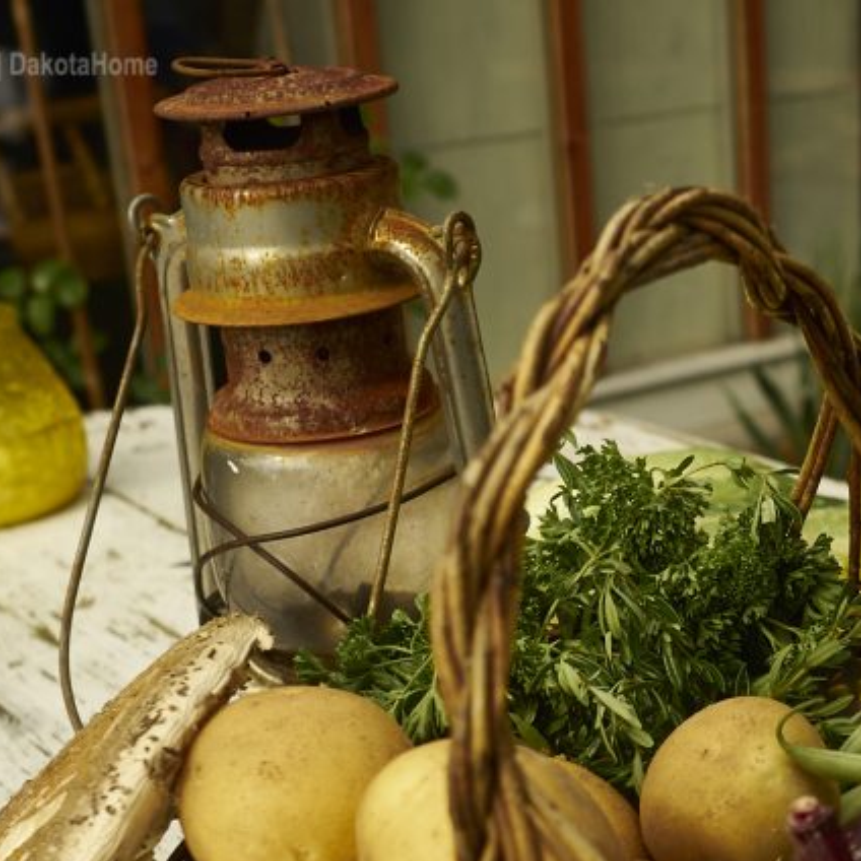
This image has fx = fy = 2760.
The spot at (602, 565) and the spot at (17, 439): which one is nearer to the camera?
spot at (602, 565)
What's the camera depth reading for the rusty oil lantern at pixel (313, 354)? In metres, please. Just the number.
1.08
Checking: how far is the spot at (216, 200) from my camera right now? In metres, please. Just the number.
1.04
